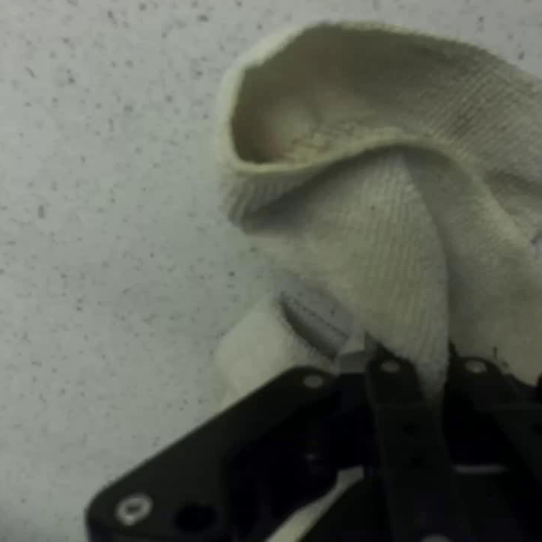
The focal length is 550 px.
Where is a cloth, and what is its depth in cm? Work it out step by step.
Position in the image: (409, 156)
Opposite edges: (376, 340), (456, 41)
Apparent size = √((456 − 376)² + (340 − 41)²) = 310 px
Real size ≈ 7.8 cm
Depth = focal length × real size / apparent size = 550 × 7.8 / 310 = 13.8 cm
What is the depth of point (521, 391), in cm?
12.2
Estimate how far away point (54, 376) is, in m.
0.208
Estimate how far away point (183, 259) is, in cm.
18.1
